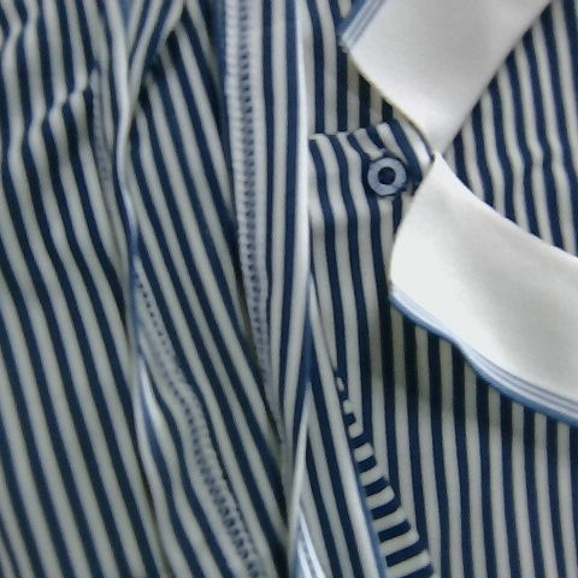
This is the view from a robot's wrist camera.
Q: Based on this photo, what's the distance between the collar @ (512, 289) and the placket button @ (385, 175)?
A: 4.4 centimetres
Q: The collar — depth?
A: 14.4 centimetres
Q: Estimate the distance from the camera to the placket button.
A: 14.6 centimetres
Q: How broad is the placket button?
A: 1.0 centimetres
